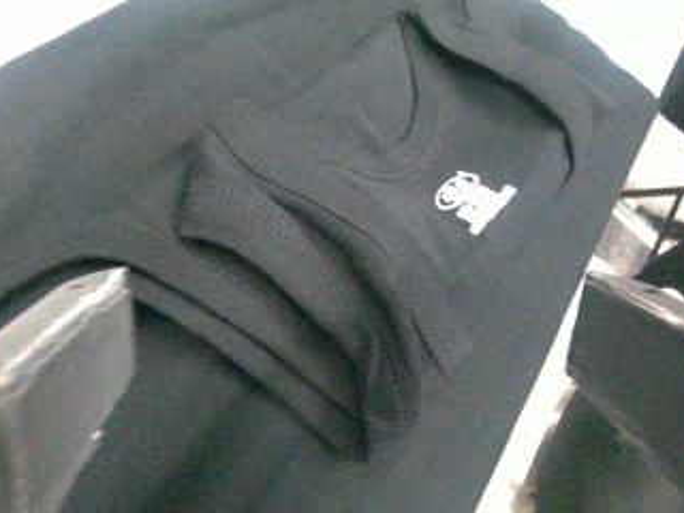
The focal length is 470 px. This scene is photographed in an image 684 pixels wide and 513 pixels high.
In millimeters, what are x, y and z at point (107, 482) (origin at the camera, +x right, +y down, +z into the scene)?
(-63, 61, 120)

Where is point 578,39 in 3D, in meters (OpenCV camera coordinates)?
(0.143, -0.132, 0.290)

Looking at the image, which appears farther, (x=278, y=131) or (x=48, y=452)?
(x=278, y=131)

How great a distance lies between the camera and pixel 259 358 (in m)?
0.14

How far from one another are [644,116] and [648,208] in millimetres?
1247

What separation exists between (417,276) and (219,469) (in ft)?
0.29

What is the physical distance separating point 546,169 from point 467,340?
9.8 cm

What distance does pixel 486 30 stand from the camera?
0.741ft

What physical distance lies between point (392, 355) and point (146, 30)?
156 mm

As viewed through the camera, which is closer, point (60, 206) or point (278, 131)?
point (60, 206)

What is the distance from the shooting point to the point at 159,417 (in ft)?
0.43

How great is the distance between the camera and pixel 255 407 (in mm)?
141

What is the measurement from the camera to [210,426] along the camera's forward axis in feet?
0.44

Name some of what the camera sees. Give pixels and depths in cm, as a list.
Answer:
- rumpled collar folds (306, 311): 14.5 cm
- logo (475, 197): 20.4 cm

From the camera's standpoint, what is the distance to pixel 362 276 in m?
0.15

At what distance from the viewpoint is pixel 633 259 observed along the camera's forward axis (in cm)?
126.5

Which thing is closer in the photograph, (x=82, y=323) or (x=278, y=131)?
(x=82, y=323)

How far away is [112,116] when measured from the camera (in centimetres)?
16.0
